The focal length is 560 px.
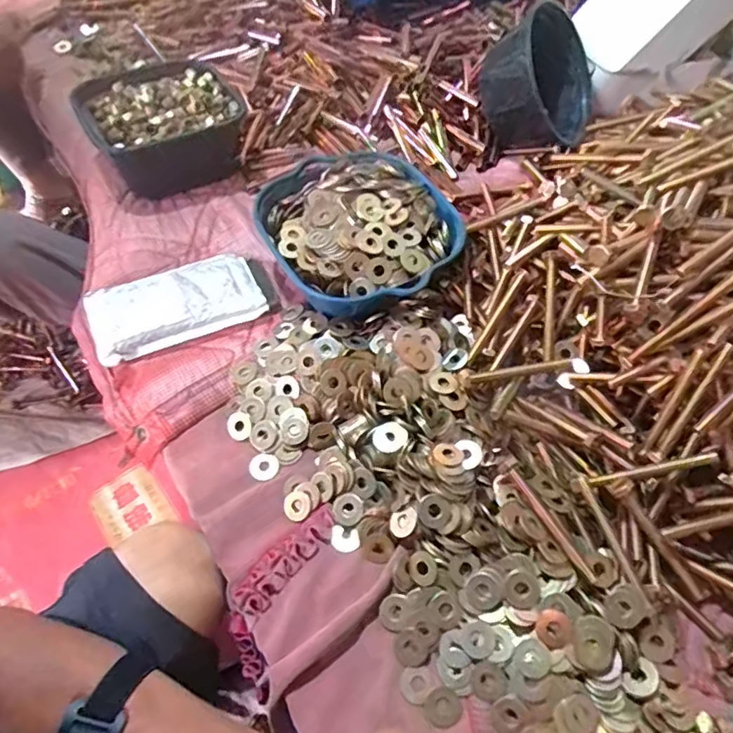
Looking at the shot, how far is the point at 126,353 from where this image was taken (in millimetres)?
522

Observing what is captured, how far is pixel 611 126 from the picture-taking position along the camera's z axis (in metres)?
0.68

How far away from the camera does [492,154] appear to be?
709 mm

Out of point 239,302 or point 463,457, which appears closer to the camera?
point 463,457

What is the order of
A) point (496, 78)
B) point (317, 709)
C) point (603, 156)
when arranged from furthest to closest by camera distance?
point (496, 78), point (603, 156), point (317, 709)

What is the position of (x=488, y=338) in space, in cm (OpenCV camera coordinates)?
(11.2, -2.6, 51.4)

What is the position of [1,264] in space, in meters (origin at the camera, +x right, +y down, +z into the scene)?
(-0.446, -0.125, 0.685)

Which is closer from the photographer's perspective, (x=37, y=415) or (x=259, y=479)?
(x=259, y=479)

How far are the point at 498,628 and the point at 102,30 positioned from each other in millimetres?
924

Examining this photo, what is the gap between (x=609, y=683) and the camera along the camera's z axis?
1.281ft

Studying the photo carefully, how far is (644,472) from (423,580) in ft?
0.62

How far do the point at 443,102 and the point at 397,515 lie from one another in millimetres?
545

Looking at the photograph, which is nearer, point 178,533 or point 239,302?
point 178,533

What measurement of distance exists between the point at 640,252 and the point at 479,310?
16.5 centimetres

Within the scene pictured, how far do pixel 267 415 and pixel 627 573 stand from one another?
316mm

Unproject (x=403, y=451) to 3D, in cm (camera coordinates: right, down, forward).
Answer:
(3.1, 7.0, 46.6)

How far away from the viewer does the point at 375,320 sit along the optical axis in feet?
1.77

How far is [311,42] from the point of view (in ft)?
2.48

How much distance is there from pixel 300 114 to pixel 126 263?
11.33 inches

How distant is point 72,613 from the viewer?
1.334 ft

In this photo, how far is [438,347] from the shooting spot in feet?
1.72

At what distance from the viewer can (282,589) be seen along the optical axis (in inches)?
17.22

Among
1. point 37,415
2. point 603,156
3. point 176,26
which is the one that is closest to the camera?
point 603,156
